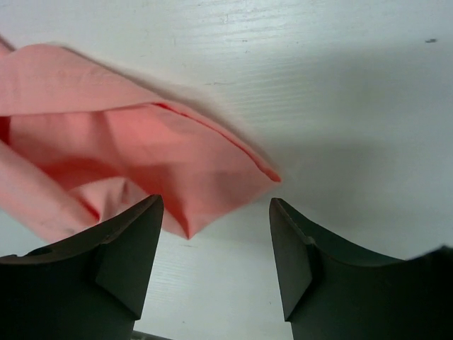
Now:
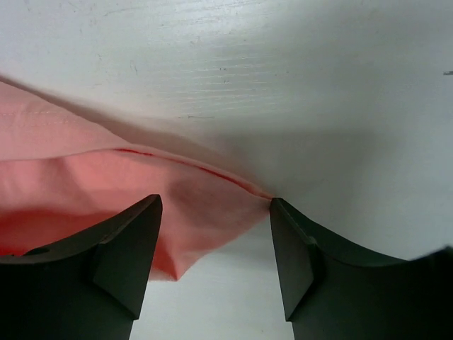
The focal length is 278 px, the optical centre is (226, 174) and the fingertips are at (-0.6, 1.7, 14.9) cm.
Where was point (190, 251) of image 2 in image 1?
[202, 214]
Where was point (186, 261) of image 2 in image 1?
[198, 222]
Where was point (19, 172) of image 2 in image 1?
[71, 122]
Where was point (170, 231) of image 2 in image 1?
[186, 193]
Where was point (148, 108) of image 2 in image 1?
[182, 75]
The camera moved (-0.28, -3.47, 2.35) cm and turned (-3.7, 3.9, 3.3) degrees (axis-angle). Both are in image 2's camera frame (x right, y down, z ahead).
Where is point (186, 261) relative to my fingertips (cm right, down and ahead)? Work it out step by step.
In image 1: (198, 222)
Lens distortion: small
Without the rotation = (198, 222) rotated by (3.7, -3.9, -3.3) degrees = (181, 206)
Disparity in y = 206 - 261 = -55 px
Pixels from centre = 206 - 174 = 32 px
Depth = (focal length · move down - pixels from centre · move ahead) / disparity = (278 · (-3.47) - 32 · 2.35) / (-55) = (-964.66 - 75.2) / (-55) = -1039.86 / (-55) = 18.9 cm
Right of the camera = (x - centre x) · depth / focal length = (186 - 226) · 18.9 / 278 = -2.7 cm
Down from the camera = (y - centre y) · depth / focal length = (261 - 174) · 18.9 / 278 = 5.9 cm
Offset = (right, down, depth) - fingertips = (-2.7, 5.9, 18.9) - (-0.6, 1.7, 14.9) = (-2.1, 4.2, 4.0) cm
Would closing now pinch that exact spot? no
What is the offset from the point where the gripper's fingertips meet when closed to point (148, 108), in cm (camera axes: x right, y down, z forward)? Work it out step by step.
In image 1: (182, 75)
Lens distortion: small
Without the rotation = (182, 75) rotated by (3.7, -3.9, -3.3) degrees = (155, 56)
Disparity in y = 56 - 108 = -52 px
Pixels from centre = 56 - 174 = -118 px
Depth = (focal length · move down - pixels from centre · move ahead) / disparity = (278 · (-3.47) - (-118) · 2.35) / (-52) = (-964.66 - (-277.3)) / (-52) = -687.36 / (-52) = 13.2 cm
Right of the camera = (x - centre x) · depth / focal length = (148 - 226) · 13.2 / 278 = -3.7 cm
Down from the camera = (y - centre y) · depth / focal length = (108 - 174) · 13.2 / 278 = -3.1 cm
Offset = (right, down, depth) - fingertips = (-3.7, -3.1, 13.2) - (-0.6, 1.7, 14.9) = (-3.1, -4.8, -1.7) cm
Would closing now pinch that exact spot? no
